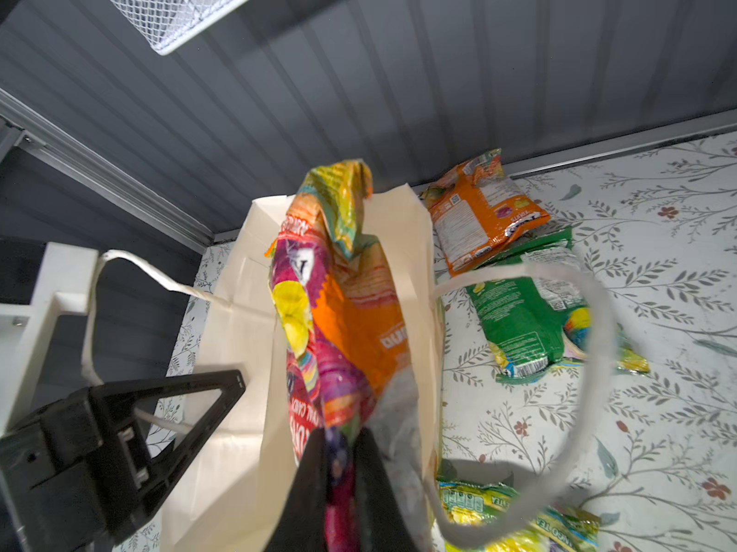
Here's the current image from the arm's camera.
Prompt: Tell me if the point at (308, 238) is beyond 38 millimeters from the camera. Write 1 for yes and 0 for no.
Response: 1

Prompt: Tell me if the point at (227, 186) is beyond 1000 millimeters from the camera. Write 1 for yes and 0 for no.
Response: 0

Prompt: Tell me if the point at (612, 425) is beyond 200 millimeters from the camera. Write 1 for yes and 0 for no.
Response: 1

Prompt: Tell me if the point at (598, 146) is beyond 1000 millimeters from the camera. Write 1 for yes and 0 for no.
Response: 0

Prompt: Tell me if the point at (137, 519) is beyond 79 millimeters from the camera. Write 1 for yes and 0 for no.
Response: 1

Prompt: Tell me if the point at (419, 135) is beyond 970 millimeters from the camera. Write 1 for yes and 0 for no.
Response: 0

